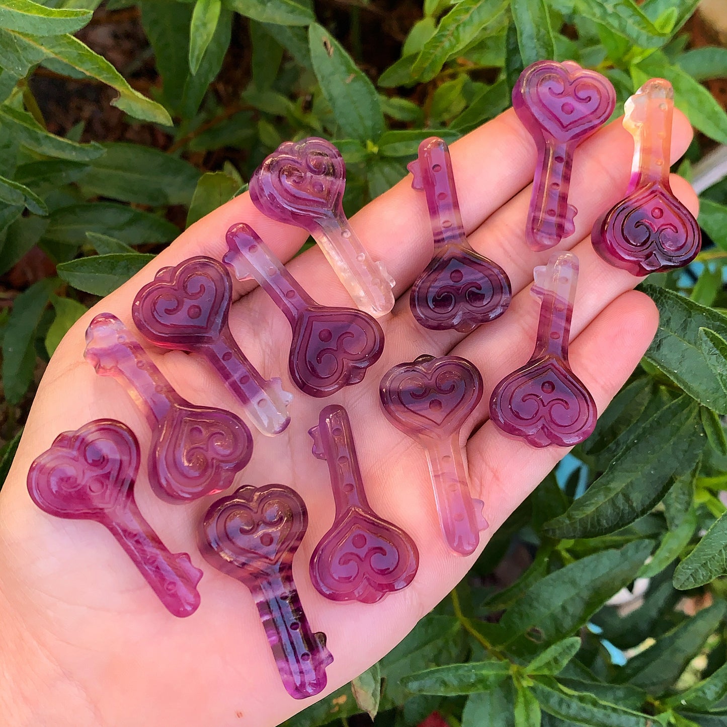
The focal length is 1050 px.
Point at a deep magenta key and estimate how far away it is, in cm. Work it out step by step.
Pixel: (267, 574)
Opposite edges: (240, 488), (313, 695)
Size in pixels = √((313 − 240)² + (695 − 488)²) = 219 px
Real size ≈ 3.9 cm
Distance = focal length × real size / size in pixels = 1050 × 3.9 / 219 = 18.7 cm
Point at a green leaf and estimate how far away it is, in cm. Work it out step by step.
Pixel: (568, 598)
Opposite edges: (500, 643), (650, 543)
Size in pixels = √((650 − 500)² + (643 − 543)²) = 180 px
Real size ≈ 3.5 cm
Distance = focal length × real size / size in pixels = 1050 × 3.5 / 180 = 20.4 cm
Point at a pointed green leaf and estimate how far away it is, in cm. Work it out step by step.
Pixel: (344, 87)
Opposite edges: (311, 24), (374, 140)
Size in pixels = √((374 − 311)² + (140 − 24)²) = 132 px
Real size ≈ 2.6 cm
Distance = focal length × real size / size in pixels = 1050 × 2.6 / 132 = 20.7 cm
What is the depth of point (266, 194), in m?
0.201
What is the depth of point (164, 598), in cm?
18.2
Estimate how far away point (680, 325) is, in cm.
20.1
